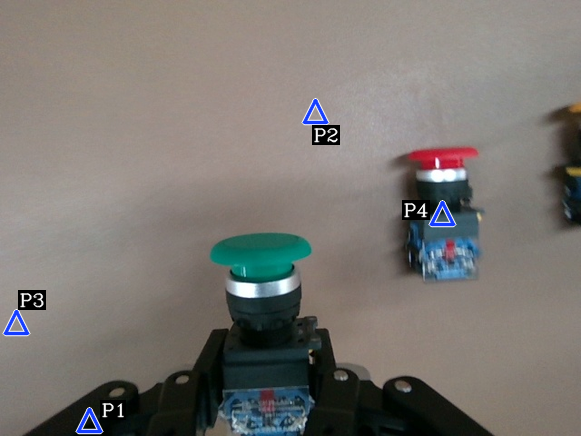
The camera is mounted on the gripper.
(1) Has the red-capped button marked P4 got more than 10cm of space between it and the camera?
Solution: yes
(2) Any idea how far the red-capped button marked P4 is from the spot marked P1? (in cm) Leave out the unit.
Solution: 19.1
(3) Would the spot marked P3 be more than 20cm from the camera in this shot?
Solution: yes
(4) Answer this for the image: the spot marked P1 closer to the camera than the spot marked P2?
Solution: yes
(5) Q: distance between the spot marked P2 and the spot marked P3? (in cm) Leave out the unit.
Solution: 25.2
